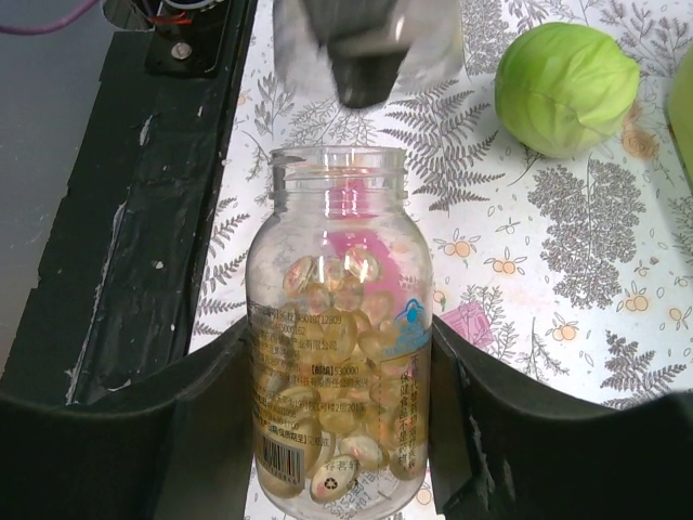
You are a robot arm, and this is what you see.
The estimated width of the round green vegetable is 0.091 meters.
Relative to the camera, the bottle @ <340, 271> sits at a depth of 0.097 meters.
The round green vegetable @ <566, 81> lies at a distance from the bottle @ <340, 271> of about 0.257 meters.
